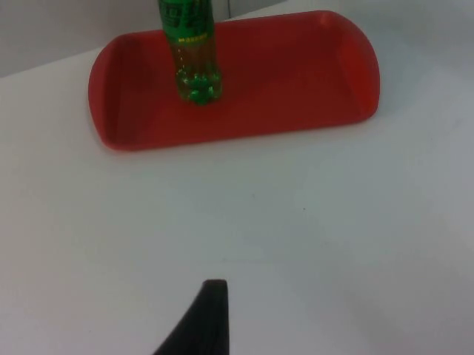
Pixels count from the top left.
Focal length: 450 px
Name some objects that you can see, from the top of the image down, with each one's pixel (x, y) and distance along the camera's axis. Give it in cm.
- green bottle: [188, 25]; 51.9 cm
- red tray: [315, 69]; 64.7 cm

